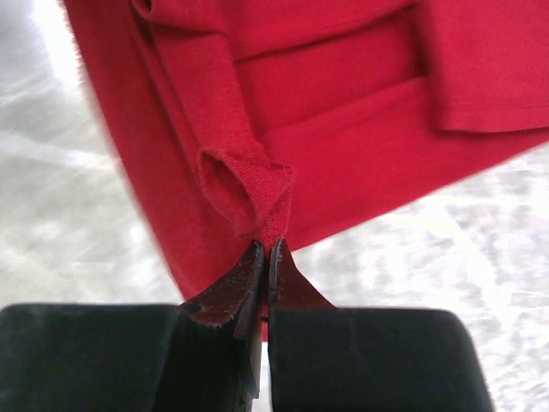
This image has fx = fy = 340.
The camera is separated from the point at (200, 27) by 18.4 cm.
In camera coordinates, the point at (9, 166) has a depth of 20.9 cm.
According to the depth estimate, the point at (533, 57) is 26.4 cm from the camera.
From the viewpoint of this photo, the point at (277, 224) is 14.5 cm away.
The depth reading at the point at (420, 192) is 27.8 cm.
